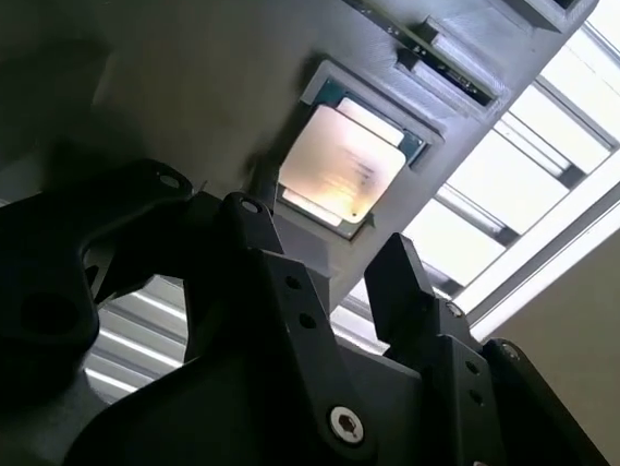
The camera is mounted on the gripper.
camera to point x=366, y=236 distance pls -> about 19.4cm
How much is the distance from point x=262, y=450 to point x=366, y=236? -> about 13.9cm
nearer the camera? point x=339, y=38 or point x=262, y=450 -> point x=262, y=450
Say the depth of point x=488, y=228. -> about 21.2cm
